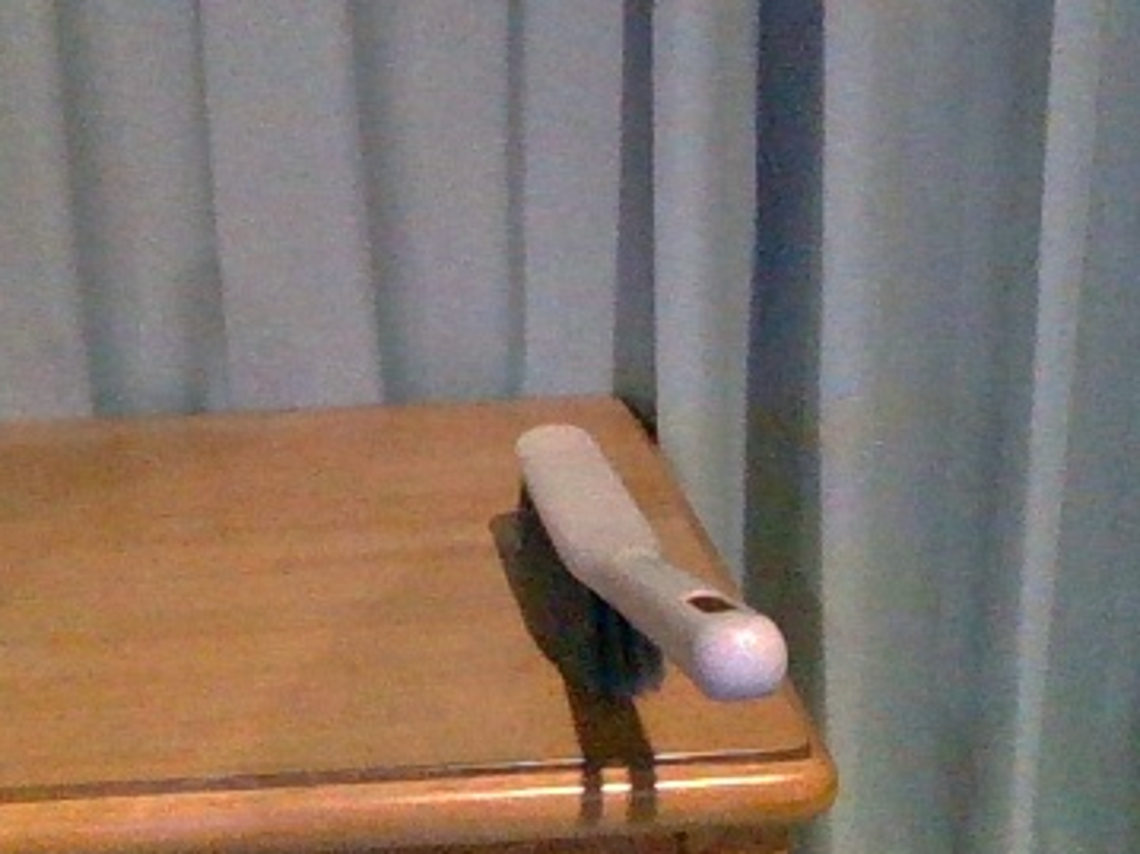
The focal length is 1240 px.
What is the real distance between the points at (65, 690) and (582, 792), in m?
0.23
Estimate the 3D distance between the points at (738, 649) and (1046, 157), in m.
0.53
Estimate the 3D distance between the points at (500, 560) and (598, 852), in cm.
15.9
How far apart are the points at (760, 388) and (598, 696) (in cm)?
39.4
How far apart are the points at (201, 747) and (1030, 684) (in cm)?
63.9
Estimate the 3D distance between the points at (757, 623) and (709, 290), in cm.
50.9
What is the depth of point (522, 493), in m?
0.57
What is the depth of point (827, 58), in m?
0.75
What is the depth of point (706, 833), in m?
0.44
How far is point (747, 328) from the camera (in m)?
0.86
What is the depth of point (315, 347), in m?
0.83
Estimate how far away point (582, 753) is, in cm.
43.3
